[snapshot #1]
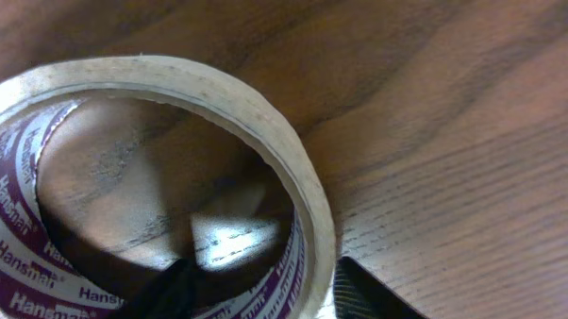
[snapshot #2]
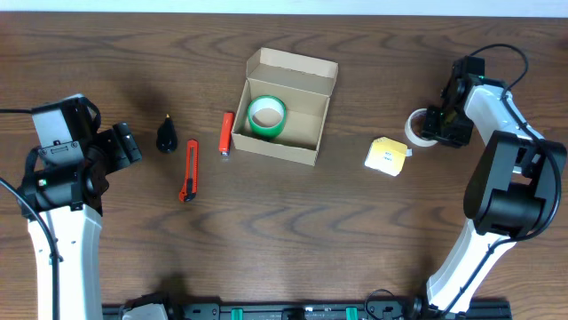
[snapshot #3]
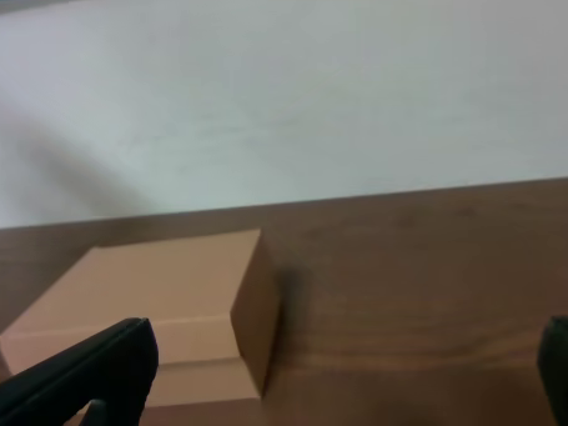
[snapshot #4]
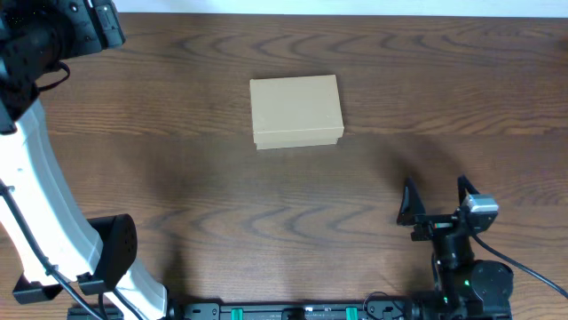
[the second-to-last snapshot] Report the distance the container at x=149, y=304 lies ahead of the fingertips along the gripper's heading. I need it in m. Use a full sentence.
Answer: Along where the gripper points, the separation between its tips and the container at x=149, y=304 is 0.197 meters.
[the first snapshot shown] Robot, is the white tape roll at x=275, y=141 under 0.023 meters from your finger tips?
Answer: no
